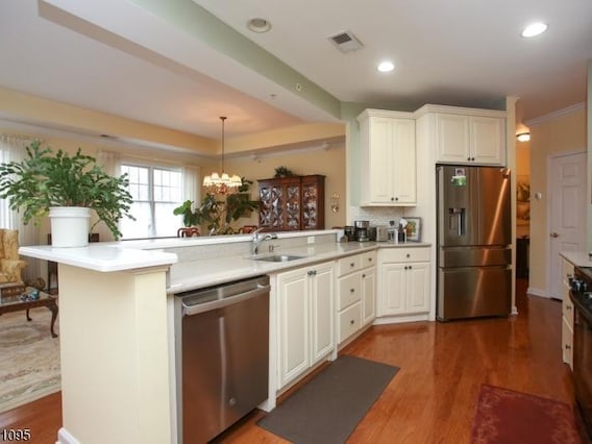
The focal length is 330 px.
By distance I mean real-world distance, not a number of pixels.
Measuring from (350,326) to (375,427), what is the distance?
45.2 inches

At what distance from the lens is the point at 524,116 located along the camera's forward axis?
183 inches

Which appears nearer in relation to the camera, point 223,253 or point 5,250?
point 223,253

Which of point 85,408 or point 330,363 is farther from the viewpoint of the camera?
point 330,363

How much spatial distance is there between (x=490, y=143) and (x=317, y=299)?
293 centimetres

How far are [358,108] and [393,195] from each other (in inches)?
47.9

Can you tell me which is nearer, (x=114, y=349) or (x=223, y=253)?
(x=114, y=349)

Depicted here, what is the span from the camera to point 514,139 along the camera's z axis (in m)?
3.84

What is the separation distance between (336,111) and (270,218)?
9.84ft

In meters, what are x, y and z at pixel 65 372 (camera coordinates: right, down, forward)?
(-1.22, 0.79, 1.77)

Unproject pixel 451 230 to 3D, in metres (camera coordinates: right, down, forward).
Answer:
(1.77, 0.10, 3.63)

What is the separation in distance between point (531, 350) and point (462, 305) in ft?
2.79

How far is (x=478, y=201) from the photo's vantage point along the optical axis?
3630mm

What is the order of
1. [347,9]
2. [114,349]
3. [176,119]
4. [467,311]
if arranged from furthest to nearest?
[176,119] > [467,311] > [347,9] > [114,349]

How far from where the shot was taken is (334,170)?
613 cm

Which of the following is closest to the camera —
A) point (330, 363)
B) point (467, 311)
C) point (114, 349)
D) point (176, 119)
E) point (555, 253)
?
point (114, 349)

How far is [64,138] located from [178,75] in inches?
117

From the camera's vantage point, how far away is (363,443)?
5.76 feet

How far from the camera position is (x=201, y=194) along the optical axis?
7.52m

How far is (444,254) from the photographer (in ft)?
11.9

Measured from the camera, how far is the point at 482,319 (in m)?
3.72

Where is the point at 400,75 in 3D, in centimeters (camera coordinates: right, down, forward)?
(110, -154, 338)

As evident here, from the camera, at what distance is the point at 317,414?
2.02 metres
